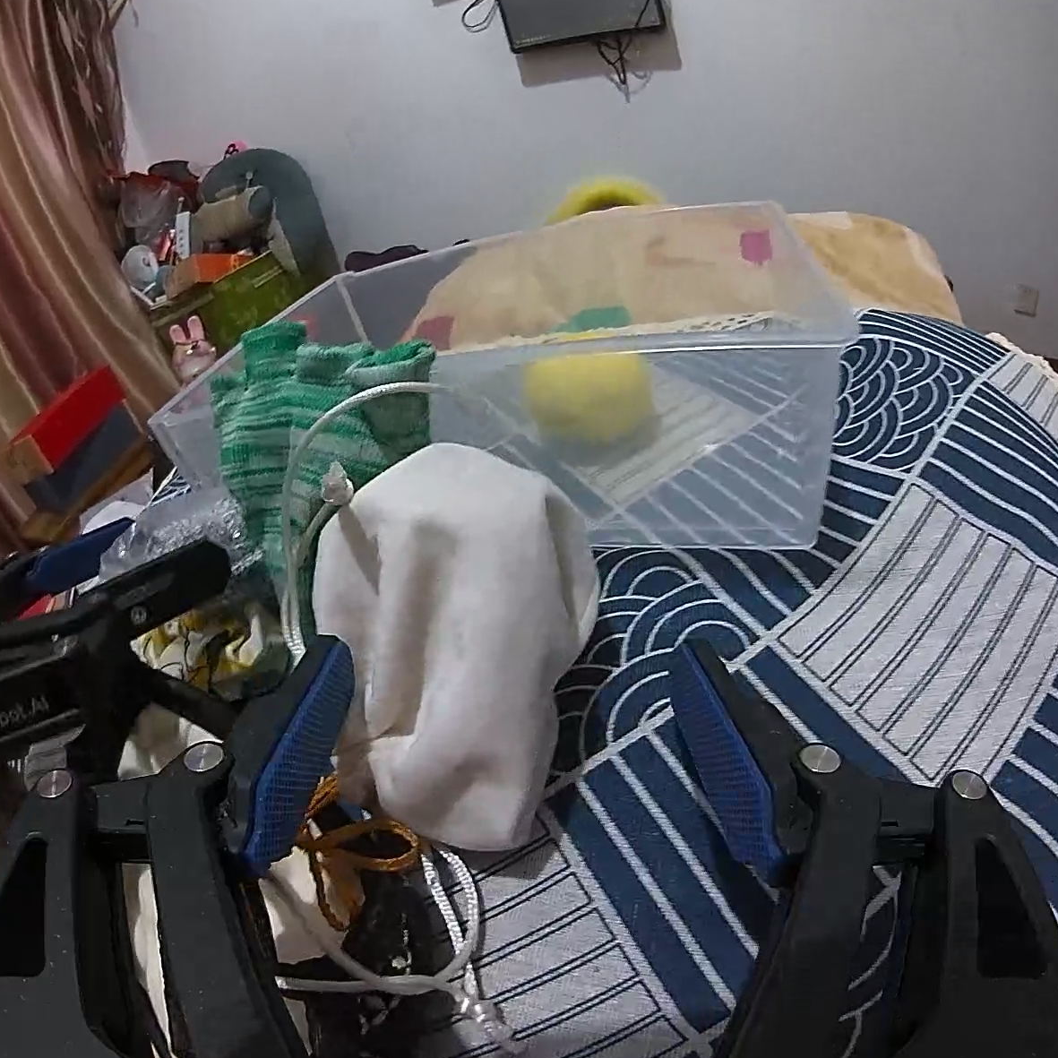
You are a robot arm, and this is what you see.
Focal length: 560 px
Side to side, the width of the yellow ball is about three centimetres.
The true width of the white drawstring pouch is five centimetres.
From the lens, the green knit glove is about thirteen centimetres away.
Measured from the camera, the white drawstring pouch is ten centimetres away.
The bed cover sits ten centimetres from the camera.
